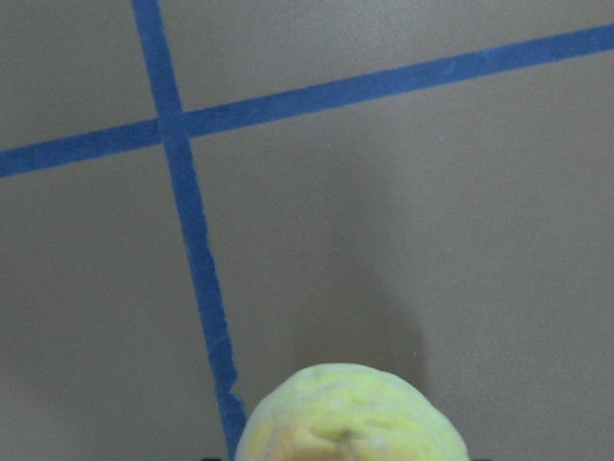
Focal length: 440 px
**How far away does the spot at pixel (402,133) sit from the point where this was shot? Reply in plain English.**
171 mm, roughly.

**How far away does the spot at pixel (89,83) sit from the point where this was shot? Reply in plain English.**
169 mm, roughly.

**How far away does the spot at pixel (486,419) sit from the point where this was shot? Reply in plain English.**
174 mm, roughly.

